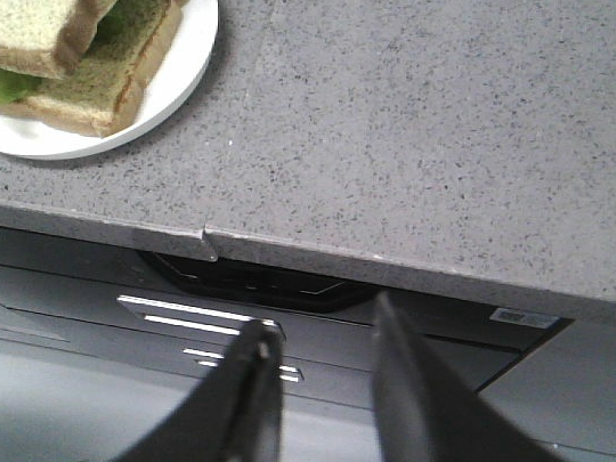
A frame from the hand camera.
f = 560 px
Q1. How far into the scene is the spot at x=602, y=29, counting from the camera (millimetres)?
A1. 346 millimetres

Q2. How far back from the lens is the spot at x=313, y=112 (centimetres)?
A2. 33.5 centimetres

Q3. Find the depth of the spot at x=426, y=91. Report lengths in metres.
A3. 0.335 metres

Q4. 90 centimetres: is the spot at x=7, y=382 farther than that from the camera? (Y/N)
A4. Y

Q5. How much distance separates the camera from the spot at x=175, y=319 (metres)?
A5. 0.632 metres

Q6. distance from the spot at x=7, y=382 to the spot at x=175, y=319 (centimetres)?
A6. 78.9 centimetres

